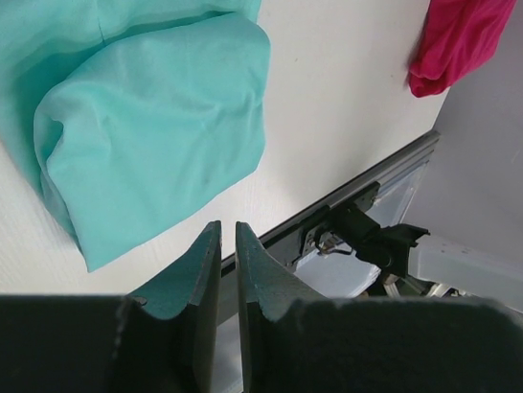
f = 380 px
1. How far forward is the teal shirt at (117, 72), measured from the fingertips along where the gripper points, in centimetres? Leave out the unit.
11.1
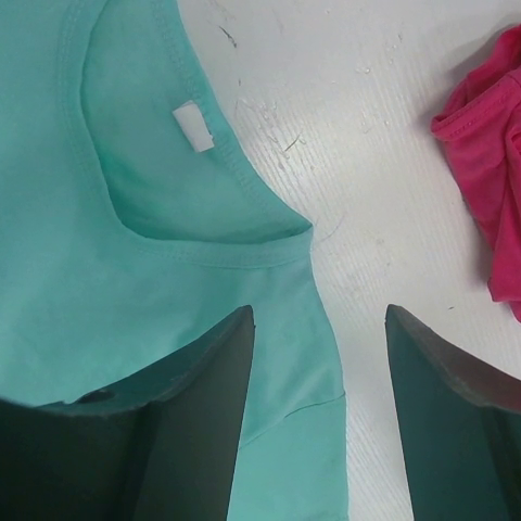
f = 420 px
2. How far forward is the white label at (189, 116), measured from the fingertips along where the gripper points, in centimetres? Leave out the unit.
13.4
